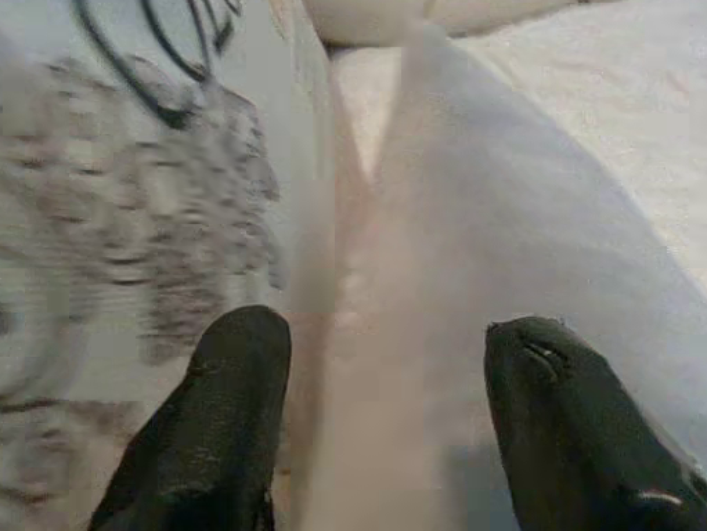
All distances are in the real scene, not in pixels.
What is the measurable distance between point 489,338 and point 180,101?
4.19 inches

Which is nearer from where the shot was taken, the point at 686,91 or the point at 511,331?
the point at 511,331

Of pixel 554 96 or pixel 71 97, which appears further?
pixel 554 96

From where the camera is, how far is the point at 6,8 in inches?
4.14

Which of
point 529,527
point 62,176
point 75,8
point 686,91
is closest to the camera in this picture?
point 529,527

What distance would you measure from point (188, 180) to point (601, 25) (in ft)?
2.92

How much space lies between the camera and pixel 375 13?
0.87 meters

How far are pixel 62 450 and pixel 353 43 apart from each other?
2.928ft

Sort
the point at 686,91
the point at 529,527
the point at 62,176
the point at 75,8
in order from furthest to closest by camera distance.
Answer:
the point at 686,91
the point at 75,8
the point at 62,176
the point at 529,527

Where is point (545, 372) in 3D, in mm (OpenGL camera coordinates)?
(26, -15, -77)

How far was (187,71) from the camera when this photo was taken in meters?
0.16

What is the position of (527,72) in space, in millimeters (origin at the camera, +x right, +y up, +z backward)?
(235, 260, -779)

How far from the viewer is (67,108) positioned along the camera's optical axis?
110mm

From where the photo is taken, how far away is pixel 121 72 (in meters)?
0.13

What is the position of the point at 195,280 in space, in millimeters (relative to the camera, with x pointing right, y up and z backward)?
(-37, -4, -133)

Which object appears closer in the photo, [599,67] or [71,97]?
[71,97]

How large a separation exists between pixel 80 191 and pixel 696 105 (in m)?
0.74

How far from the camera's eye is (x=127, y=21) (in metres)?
0.14

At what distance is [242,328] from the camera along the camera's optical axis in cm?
8.7

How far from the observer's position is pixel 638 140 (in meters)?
0.63

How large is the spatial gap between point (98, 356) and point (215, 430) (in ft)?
0.15

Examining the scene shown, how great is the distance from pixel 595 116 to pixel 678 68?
6.82 inches

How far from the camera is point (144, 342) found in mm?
111
